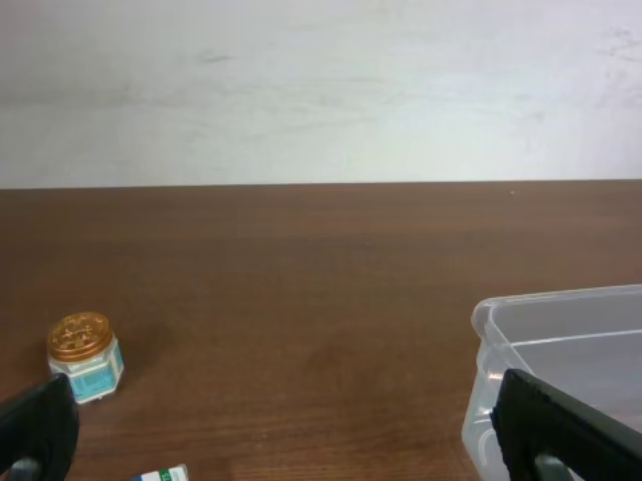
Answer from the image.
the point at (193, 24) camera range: 51.1 cm
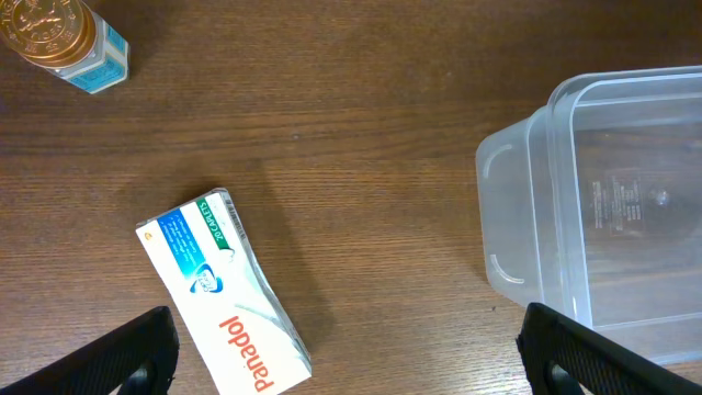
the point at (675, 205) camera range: 27.5 cm
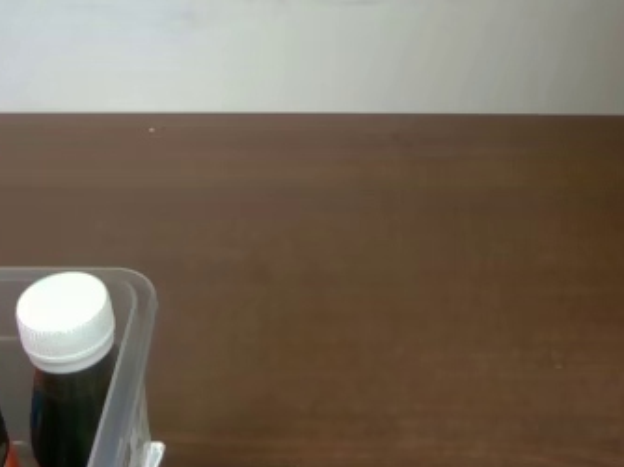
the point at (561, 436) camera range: 30.2 cm
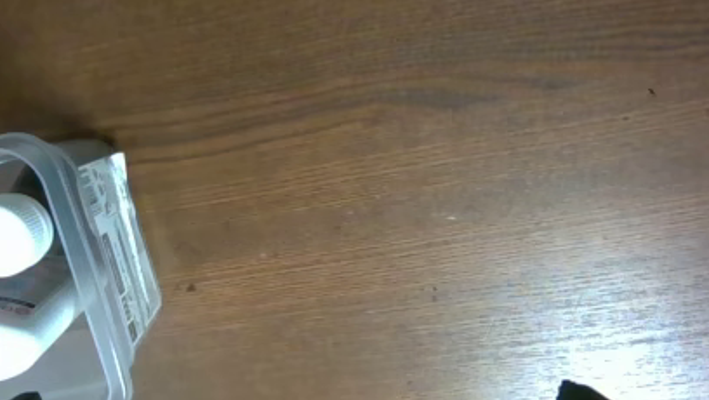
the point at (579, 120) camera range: 31.6 cm
